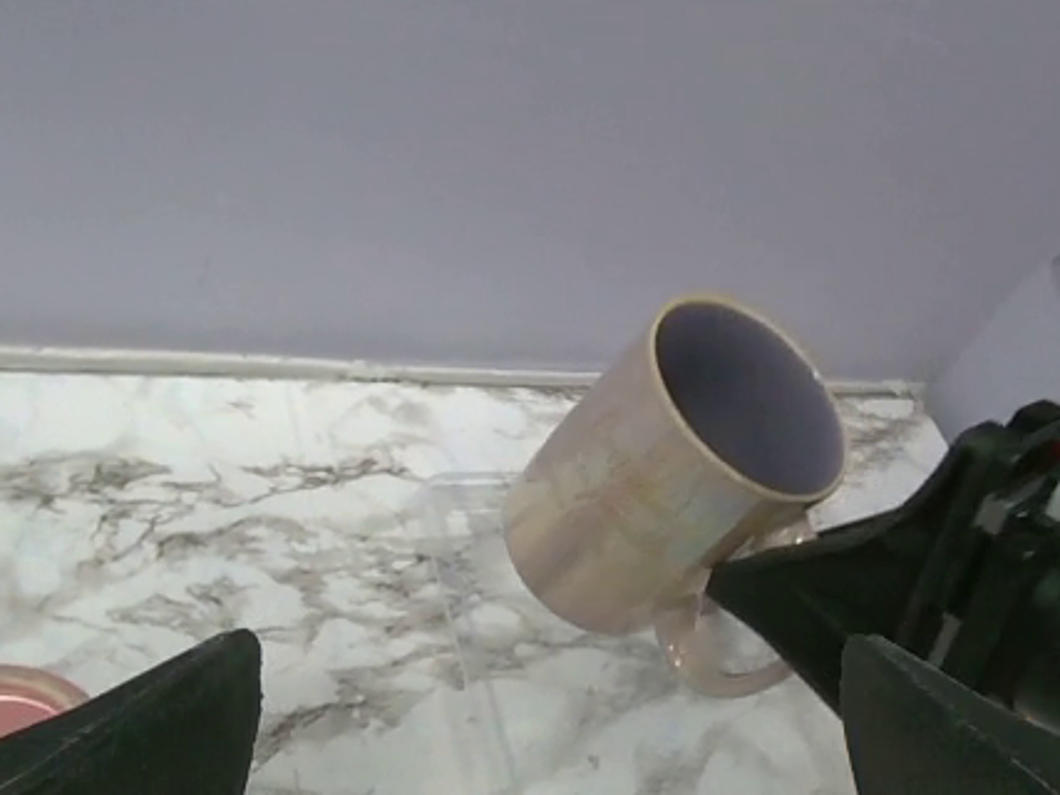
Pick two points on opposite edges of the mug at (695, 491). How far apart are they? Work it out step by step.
Actual size ≈ 12.9 cm
Endpoints: (621, 633), (779, 331)
Apparent size = √((779 − 621)² + (633 − 331)²) = 341 px
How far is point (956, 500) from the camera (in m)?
0.26
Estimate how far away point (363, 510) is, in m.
0.60
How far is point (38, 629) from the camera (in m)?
0.48
